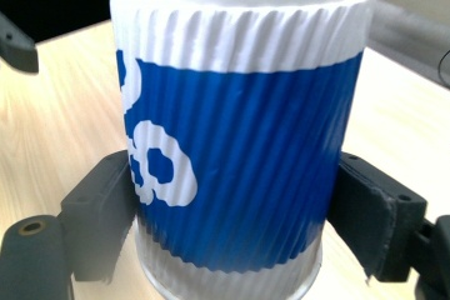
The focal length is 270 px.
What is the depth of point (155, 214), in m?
0.073
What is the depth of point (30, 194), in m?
0.293
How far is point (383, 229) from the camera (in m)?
0.068
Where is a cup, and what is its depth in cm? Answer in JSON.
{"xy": [233, 155], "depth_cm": 5.7}
